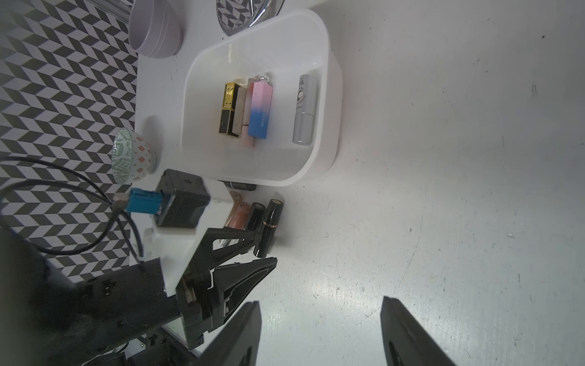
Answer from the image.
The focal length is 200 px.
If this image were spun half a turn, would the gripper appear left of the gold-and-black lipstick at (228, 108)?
yes
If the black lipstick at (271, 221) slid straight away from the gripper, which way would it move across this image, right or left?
left
